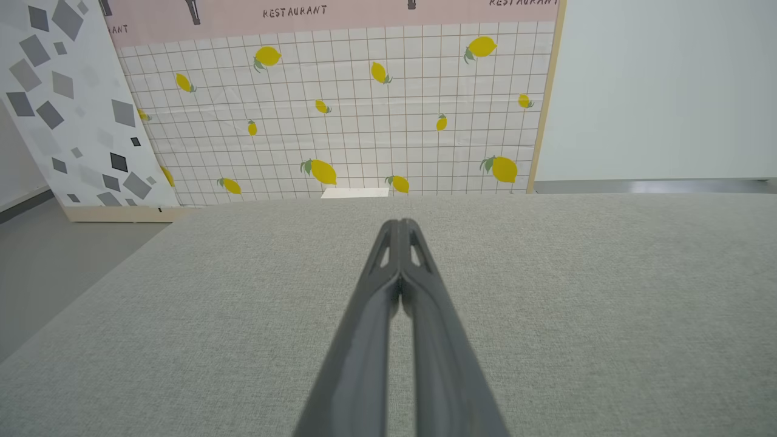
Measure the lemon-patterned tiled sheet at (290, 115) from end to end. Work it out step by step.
Real size ≈ 124.8 cm
Opposite edges: (143, 121), (542, 106)
Size in the image = √((542 - 143)² + (121 - 106)²) = 399 px
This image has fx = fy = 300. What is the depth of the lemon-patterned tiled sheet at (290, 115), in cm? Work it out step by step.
Depth = focal length · real size / size in the image = 300 · 124.8 / 399 = 93.8 cm
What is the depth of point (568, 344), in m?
0.222
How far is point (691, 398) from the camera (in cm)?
18.2
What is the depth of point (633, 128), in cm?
100.3
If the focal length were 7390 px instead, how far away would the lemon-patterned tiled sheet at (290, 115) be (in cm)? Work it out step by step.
Depth = focal length · real size / size in the image = 7390 · 124.8 / 399 = 2311.5 cm
